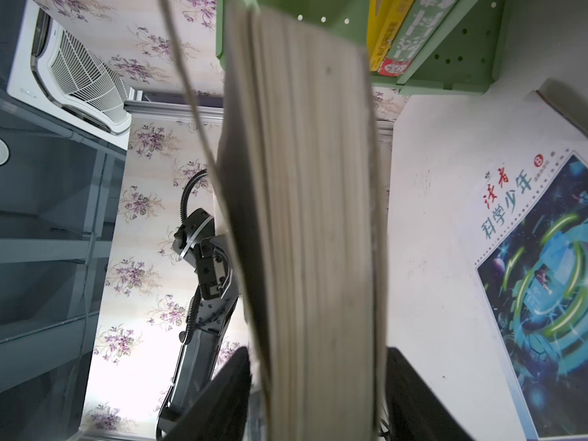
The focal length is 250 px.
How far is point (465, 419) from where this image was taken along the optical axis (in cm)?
29.9

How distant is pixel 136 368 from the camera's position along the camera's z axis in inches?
34.23

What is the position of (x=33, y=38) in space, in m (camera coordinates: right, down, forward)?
(-1.566, -1.033, 1.628)

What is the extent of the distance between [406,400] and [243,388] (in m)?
0.05

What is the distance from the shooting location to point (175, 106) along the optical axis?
0.91m

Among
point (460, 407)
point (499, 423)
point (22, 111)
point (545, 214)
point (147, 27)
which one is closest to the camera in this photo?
point (545, 214)

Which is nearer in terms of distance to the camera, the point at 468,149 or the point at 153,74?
the point at 468,149

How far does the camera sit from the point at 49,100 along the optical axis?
177.4 cm

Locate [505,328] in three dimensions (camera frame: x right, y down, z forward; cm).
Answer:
(22.1, 10.5, 24.1)

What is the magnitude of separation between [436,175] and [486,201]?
0.17 meters

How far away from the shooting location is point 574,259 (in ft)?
0.57

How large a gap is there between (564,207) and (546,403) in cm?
15.3

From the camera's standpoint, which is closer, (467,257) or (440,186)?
(467,257)

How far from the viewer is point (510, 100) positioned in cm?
26.5

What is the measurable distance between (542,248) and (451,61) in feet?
0.77

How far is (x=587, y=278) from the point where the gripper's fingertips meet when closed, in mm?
222

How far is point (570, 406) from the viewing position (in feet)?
0.56

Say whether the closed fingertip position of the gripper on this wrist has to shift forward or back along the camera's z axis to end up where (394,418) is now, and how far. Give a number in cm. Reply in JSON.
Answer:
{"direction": "back", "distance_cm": 2.1}

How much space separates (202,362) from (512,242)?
463 millimetres

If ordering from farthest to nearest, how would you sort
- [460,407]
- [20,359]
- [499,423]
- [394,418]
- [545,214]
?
1. [20,359]
2. [460,407]
3. [499,423]
4. [545,214]
5. [394,418]

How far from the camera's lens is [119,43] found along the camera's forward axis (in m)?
0.73

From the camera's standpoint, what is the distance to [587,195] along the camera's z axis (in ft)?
0.54

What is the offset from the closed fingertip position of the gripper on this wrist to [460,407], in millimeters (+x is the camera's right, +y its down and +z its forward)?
(214, 181, 216)

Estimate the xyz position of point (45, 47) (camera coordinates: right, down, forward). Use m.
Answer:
(-1.548, -1.014, 1.683)

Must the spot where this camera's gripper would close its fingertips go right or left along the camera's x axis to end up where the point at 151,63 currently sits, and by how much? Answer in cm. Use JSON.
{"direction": "left", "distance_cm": 43.8}

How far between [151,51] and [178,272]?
2.093 ft

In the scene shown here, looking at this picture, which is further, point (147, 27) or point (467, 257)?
point (147, 27)
